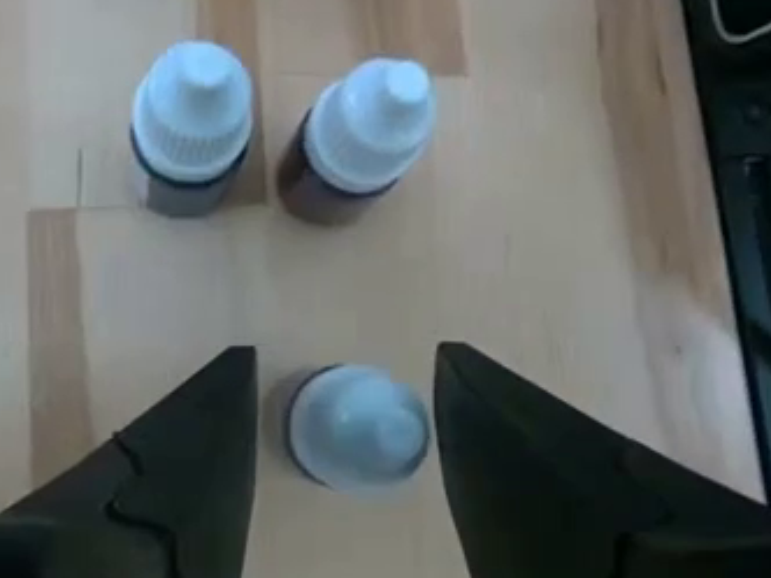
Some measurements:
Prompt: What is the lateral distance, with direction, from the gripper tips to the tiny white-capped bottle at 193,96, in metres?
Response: left by 0.022 m

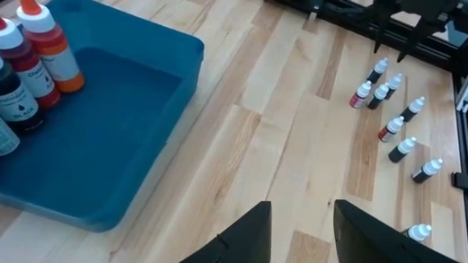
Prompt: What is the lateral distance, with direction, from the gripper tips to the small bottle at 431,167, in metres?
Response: right by 0.196 m

